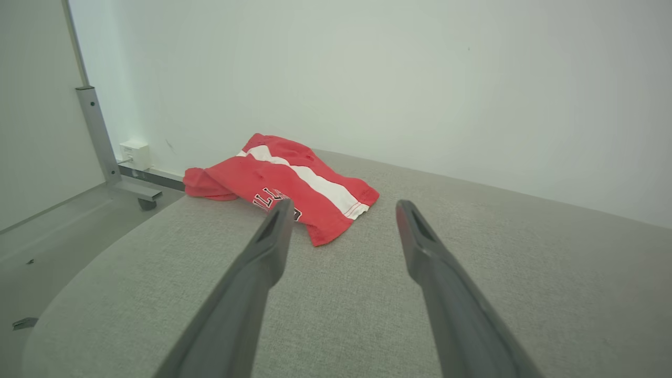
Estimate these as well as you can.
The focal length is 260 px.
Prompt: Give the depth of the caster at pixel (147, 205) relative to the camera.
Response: 83.5 centimeters

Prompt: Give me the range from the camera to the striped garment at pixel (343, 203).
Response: 33.5 centimeters

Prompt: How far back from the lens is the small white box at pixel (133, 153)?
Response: 88.0 centimeters

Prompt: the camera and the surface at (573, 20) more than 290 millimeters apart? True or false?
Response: true

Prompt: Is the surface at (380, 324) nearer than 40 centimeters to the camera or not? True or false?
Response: true

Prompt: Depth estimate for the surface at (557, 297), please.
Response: 25.4 centimeters

